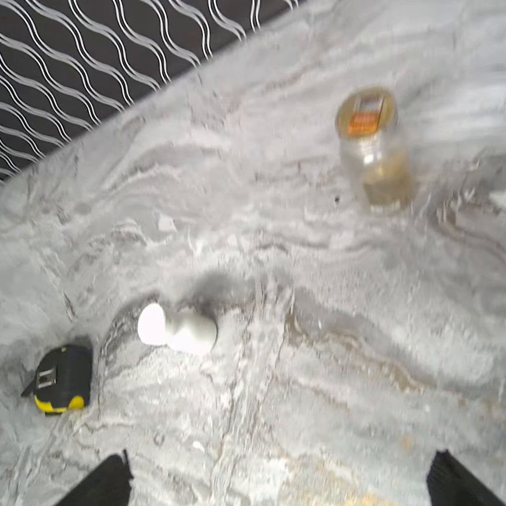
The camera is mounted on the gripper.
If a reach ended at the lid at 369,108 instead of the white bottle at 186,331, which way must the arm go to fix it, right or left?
left
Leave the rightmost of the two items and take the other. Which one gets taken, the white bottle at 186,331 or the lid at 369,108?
the white bottle
